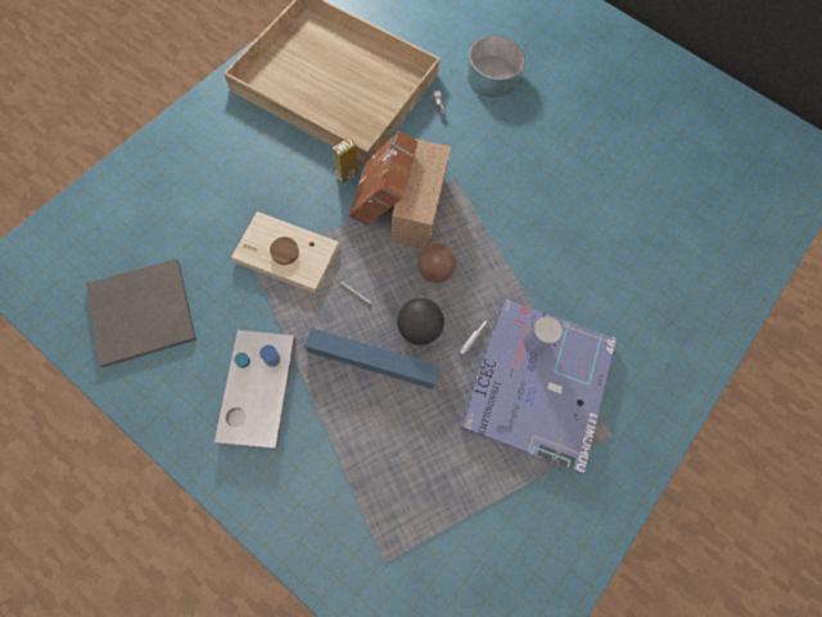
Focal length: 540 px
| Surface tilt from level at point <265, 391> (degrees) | 0° |
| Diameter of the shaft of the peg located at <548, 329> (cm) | 2.7cm |
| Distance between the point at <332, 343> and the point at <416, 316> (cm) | 9.0cm |
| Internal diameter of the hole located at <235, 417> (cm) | 1.9cm |
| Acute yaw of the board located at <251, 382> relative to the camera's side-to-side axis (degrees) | 85° |
